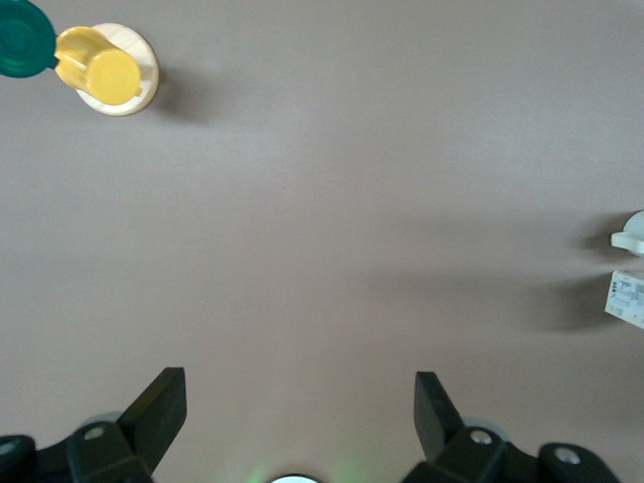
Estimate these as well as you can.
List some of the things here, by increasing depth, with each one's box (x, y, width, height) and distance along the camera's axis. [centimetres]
- yellow plastic cup: [55, 26, 86, 80]; 44.2 cm
- white round object: [76, 23, 83, 93]; 57.4 cm

